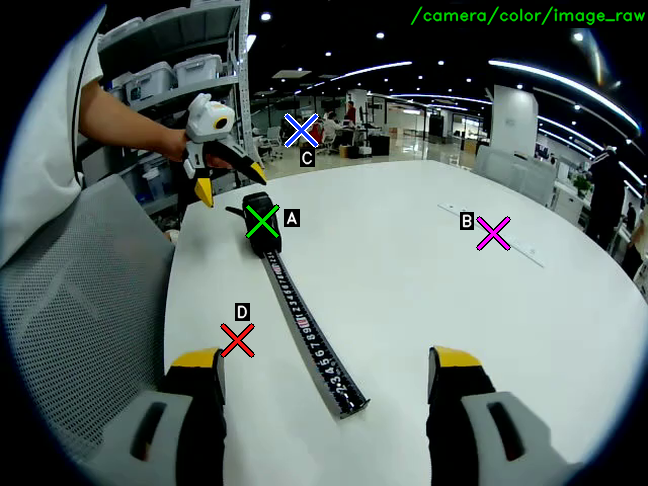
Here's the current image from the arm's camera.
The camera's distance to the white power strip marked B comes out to 35 cm.
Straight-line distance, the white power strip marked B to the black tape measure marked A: 45 cm.
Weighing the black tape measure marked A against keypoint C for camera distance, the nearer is the black tape measure marked A.
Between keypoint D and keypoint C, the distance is 612 cm.
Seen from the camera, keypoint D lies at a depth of 19 cm.
